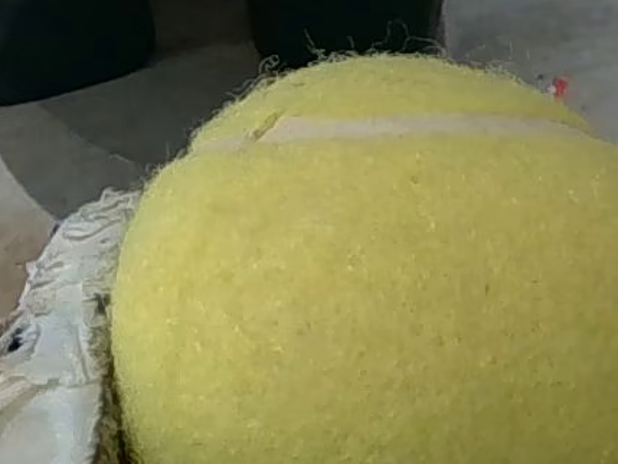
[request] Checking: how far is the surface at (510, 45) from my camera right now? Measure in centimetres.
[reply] 120.9 cm
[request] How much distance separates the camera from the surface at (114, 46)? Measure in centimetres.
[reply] 118.0 cm
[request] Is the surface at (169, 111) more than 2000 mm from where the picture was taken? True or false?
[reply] false
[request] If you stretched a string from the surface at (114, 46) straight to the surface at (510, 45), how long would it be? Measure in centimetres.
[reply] 50.7 cm
